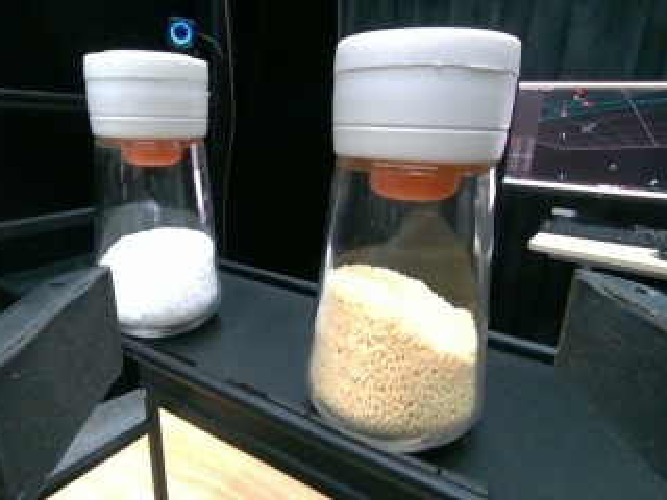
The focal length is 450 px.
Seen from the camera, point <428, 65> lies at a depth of twelve centimetres.
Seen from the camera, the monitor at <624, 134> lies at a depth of one hundred fifty centimetres.
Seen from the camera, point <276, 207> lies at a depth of one hundred fifty-eight centimetres.
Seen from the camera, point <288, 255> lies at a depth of one hundred sixty-eight centimetres.
